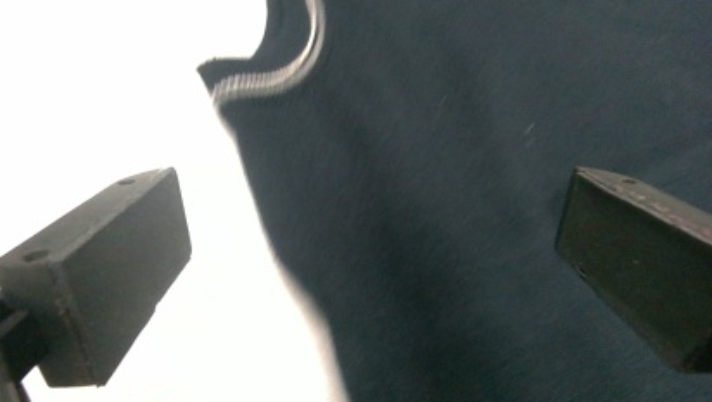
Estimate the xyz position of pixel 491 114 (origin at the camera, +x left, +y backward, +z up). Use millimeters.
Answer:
(-63, -175, 40)

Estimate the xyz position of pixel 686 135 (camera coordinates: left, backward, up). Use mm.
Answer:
(-163, -185, 32)

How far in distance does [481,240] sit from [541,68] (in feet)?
0.388

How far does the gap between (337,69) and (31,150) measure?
129mm

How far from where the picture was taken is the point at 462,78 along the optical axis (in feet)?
0.613

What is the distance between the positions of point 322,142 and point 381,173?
0.029 metres

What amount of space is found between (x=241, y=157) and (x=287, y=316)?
0.217 ft

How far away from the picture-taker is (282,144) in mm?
154

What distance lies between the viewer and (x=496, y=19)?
0.214m

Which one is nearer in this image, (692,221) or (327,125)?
(692,221)

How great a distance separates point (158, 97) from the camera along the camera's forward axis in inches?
6.31

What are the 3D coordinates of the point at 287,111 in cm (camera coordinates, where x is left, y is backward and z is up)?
(3.0, -16.5, 3.9)

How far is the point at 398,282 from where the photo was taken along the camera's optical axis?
0.127 m

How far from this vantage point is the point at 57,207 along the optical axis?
0.125m

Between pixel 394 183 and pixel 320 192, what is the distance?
0.029m

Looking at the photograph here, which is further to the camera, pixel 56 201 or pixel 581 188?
pixel 56 201

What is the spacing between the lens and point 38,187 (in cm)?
13.0

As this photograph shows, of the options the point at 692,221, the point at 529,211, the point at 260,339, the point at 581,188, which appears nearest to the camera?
the point at 692,221

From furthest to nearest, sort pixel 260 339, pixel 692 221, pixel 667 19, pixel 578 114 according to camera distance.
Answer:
1. pixel 667 19
2. pixel 578 114
3. pixel 260 339
4. pixel 692 221

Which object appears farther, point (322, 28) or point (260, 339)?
point (322, 28)

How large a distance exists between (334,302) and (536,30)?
196mm

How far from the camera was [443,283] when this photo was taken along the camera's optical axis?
12.7 centimetres

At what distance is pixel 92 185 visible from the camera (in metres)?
0.128
